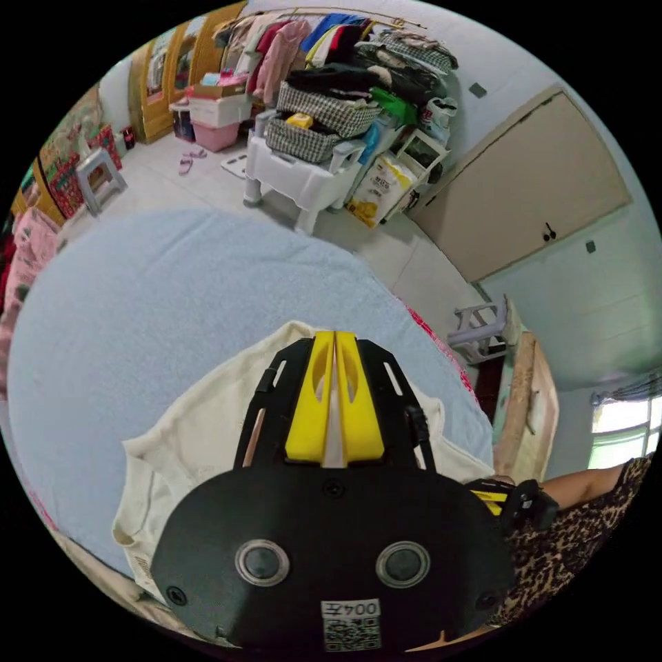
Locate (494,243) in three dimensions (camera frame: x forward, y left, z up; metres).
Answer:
(1.345, -1.533, 0.896)

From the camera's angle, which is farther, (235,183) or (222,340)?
(235,183)

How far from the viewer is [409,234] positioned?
1.617 meters

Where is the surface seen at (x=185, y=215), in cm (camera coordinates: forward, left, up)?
(19.0, 20.2, 16.7)

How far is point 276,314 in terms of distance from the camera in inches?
7.98

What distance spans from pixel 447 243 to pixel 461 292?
0.531 m

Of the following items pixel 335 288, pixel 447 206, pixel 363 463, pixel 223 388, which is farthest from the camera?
pixel 447 206

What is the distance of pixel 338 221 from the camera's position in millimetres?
1313

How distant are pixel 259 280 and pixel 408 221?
2.015 m

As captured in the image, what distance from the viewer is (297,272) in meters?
0.226

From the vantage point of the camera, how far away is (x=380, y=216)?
1332mm

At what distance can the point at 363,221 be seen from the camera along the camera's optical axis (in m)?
1.424

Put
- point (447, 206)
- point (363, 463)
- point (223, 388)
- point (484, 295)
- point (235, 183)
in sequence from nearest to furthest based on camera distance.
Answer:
1. point (363, 463)
2. point (223, 388)
3. point (235, 183)
4. point (447, 206)
5. point (484, 295)

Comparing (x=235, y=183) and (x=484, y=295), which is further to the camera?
(x=484, y=295)

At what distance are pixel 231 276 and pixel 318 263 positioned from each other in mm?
107

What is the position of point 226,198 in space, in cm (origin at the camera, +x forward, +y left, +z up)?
(101.5, 73.0, 95.1)

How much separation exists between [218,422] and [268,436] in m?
0.148

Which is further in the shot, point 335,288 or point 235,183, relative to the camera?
point 235,183

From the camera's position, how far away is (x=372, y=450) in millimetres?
62

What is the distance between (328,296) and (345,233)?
129.6 centimetres

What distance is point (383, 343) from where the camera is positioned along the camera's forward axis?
241 millimetres

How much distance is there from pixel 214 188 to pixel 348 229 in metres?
1.050

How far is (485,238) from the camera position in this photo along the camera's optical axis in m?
1.378
